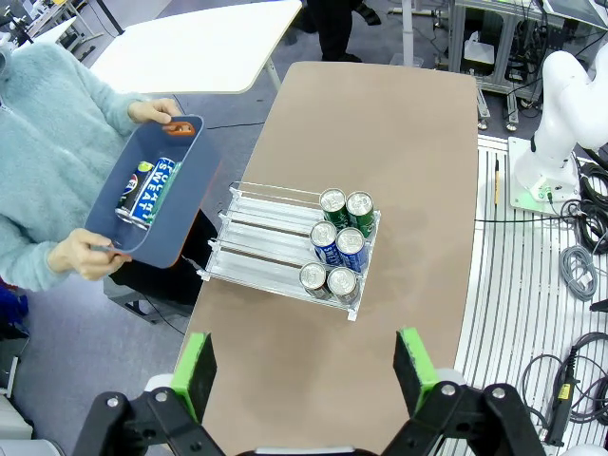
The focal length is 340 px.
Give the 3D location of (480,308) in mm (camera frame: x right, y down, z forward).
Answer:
(431, 194, 757)

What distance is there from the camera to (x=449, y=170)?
2.554 ft

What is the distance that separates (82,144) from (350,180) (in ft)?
2.079

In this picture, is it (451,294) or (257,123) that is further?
(257,123)

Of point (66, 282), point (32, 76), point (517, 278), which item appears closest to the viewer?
point (32, 76)

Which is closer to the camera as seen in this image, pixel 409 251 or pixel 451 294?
pixel 451 294

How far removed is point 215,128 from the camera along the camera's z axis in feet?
7.384

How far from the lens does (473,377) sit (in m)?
0.694

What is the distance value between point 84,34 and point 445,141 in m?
4.962

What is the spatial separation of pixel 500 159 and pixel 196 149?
2.802 ft

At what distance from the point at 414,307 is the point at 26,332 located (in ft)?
8.852

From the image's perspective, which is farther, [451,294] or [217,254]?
[217,254]

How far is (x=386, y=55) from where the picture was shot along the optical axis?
7.309 ft

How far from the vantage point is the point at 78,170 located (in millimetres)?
606

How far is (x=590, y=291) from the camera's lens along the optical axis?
0.674 meters

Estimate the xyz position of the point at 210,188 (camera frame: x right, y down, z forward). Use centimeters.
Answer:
(-59.4, -25.7, 205.8)

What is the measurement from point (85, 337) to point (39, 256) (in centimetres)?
169.1

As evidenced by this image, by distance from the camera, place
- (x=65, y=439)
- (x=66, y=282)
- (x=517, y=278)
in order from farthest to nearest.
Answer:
1. (x=66, y=282)
2. (x=65, y=439)
3. (x=517, y=278)

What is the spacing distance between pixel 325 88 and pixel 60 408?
2.424 m

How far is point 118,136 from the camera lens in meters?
0.703

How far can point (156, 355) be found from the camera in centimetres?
166.3

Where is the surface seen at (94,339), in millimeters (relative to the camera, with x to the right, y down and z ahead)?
(-1323, 686, 1776)

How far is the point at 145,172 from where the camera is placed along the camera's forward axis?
2.208 feet
